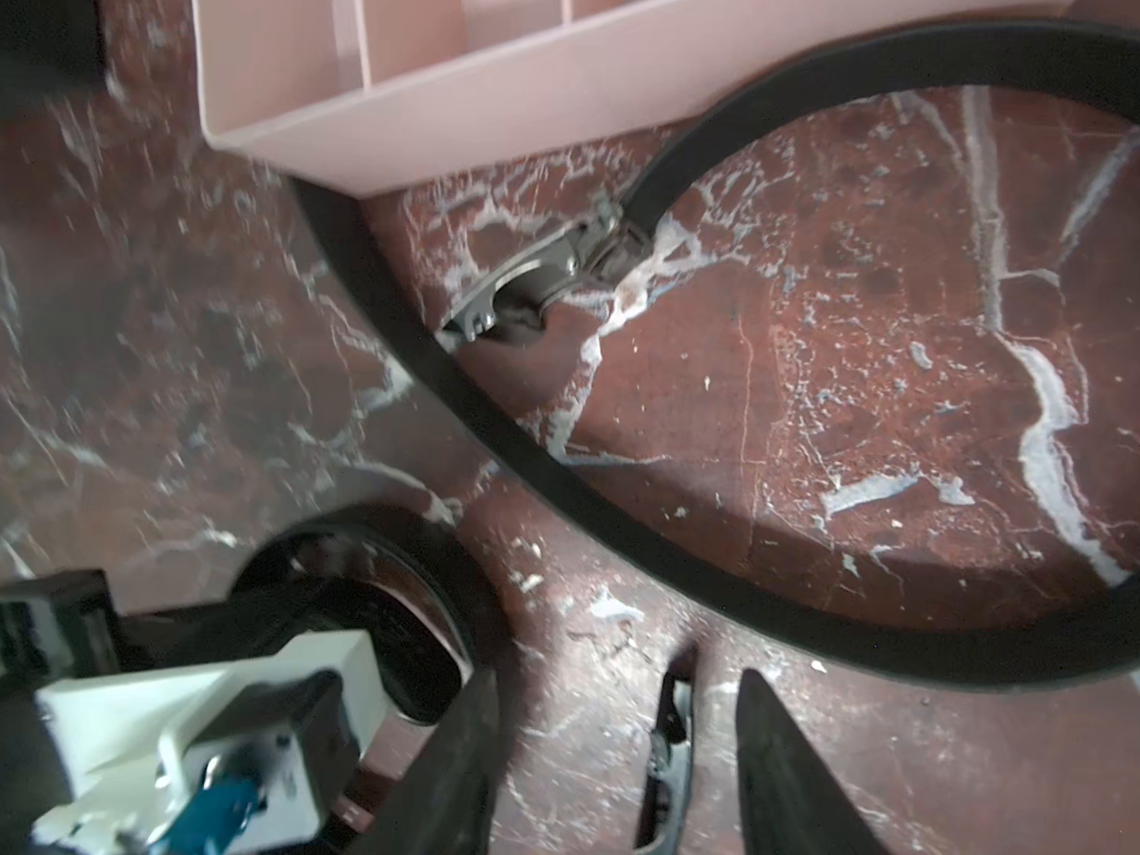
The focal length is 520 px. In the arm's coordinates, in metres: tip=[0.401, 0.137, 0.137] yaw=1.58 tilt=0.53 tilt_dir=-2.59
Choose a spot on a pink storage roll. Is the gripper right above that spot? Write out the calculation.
Pink storage roll: pixel (526, 101)
Going straight down, the gripper lands at: (703, 527)
Gap right in the image ≈ -0.056 m
Gap up in the image ≈ 0.144 m
Image right, in the arm's axes = (cos(yaw), sin(yaw)) = (cos(1.58), sin(1.58)) = (-0.009, 1.000)
Image up, in the arm's axes = (-sin(yaw), cos(yaw)) = (-1.000, -0.009)
Move = gap right × image right + gap up × image up = -0.056 × (-0.009, 1.000) + 0.144 × (-1.000, -0.009) = (-0.143, -0.057) m
Target = tip + move = (0.401, 0.137) + (-0.143, -0.057) = (0.258, 0.080) m
Length of the move = √((-0.143)² + (-0.057)²) = 0.154 m
Lined up (within 0.02 m)? 0.154 ≥ 0.02, so no
